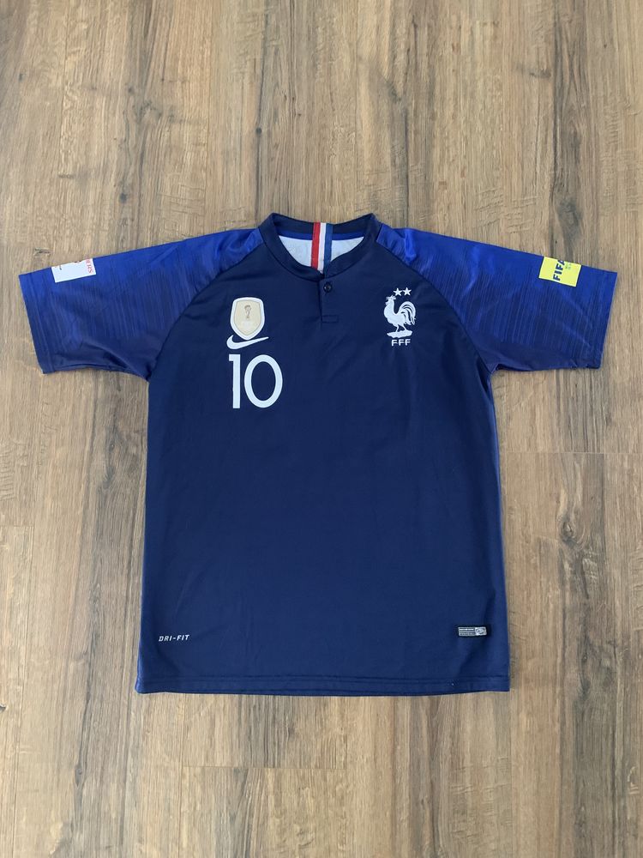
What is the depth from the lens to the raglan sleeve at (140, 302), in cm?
96.9
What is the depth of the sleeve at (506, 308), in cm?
97.9
